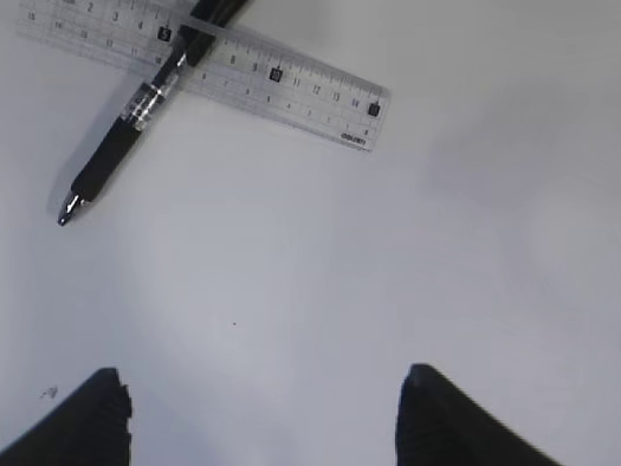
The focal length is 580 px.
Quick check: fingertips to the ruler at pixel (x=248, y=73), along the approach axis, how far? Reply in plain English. The forward offset of the ruler at pixel (x=248, y=73) from the gripper's fingertips along the gripper's axis is 169 millimeters.
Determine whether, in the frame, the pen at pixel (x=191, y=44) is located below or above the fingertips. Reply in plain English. The pen at pixel (x=191, y=44) appears above the fingertips in the frame.
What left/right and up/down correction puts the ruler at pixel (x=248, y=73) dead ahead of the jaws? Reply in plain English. To point right at the ruler at pixel (x=248, y=73), I need to shift 2 millimeters left and 42 millimeters up.
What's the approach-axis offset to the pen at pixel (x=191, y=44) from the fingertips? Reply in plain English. Ignoring sideways offset, the pen at pixel (x=191, y=44) is ahead of the fingertips along the gripper's pointing direction by 163 millimeters.
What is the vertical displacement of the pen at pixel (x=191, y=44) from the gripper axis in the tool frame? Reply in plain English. In the eye-in-hand camera, the up/down gap between the gripper's aim and the pen at pixel (x=191, y=44) is 55 millimeters up.
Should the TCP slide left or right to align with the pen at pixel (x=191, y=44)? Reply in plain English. For alignment with the pen at pixel (x=191, y=44), the direction of travel is left.
